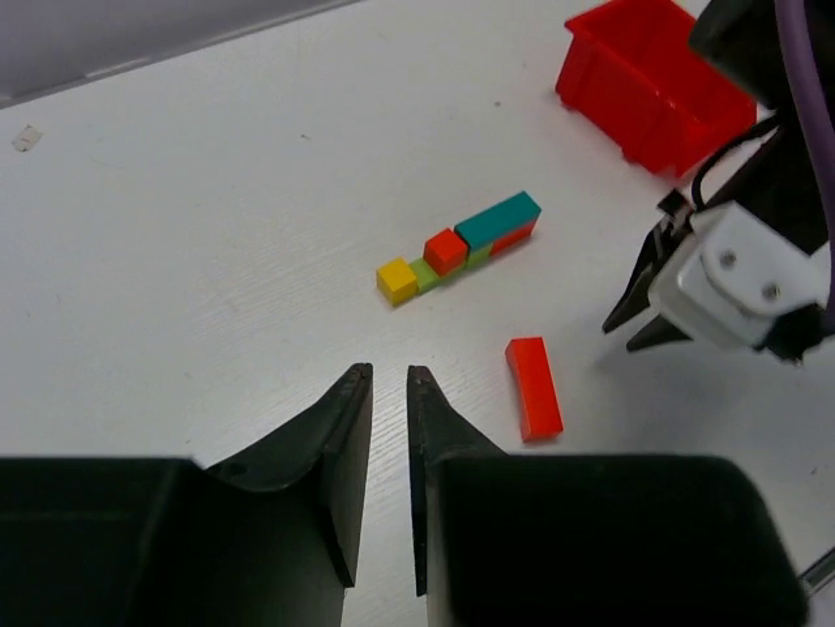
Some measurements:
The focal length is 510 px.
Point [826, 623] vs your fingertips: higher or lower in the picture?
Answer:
In the picture, point [826, 623] appears lower than the fingertips.
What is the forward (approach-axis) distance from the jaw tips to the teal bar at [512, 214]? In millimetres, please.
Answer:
262 mm more.
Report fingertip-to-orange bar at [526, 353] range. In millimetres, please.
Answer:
About 264 mm from the orange bar at [526, 353].
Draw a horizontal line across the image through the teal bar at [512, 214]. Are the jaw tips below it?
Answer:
Yes.
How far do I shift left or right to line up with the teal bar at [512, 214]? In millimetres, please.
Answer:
It's 92 mm to the right.
